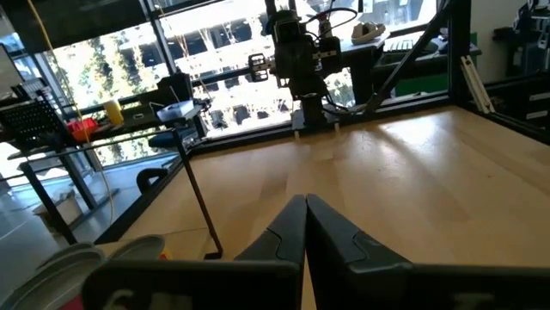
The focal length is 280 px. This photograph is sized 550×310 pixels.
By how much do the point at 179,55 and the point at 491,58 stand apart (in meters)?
3.40

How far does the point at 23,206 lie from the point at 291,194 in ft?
13.65

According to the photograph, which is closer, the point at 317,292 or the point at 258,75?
the point at 317,292

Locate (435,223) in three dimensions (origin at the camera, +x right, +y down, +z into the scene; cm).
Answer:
(19.3, 8.0, 33.8)

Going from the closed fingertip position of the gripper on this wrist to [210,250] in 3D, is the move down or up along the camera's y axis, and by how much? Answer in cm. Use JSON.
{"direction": "down", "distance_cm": 10.5}

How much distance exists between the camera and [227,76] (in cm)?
320.9

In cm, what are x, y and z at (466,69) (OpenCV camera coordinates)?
(43.7, -20.5, 63.7)

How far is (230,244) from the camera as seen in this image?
1.287 feet

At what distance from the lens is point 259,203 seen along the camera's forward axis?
18.88 inches

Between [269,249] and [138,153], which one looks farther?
[138,153]

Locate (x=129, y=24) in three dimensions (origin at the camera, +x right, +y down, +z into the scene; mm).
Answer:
(-1674, -1505, 3115)

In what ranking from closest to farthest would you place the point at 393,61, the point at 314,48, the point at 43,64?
the point at 314,48 → the point at 393,61 → the point at 43,64

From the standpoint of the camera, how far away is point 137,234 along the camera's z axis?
0.47 meters

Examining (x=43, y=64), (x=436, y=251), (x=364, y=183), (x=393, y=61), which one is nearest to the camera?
(x=436, y=251)

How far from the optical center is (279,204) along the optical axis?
461mm

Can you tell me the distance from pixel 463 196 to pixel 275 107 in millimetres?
3008

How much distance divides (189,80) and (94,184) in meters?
1.82

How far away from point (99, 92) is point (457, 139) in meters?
3.91

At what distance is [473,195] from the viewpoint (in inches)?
14.47

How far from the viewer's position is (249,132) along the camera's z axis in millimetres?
831

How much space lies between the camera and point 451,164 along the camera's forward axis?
0.45 meters

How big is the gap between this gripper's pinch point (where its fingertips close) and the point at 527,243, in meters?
0.31

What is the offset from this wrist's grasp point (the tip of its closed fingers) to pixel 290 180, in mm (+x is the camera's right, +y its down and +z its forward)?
(16, 24, 420)

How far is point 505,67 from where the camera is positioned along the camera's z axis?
290.2 cm

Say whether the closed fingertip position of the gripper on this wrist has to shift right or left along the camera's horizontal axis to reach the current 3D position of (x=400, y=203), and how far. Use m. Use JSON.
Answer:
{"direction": "right", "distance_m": 0.163}

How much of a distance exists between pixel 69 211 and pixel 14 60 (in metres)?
2.14

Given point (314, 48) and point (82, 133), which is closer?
point (314, 48)
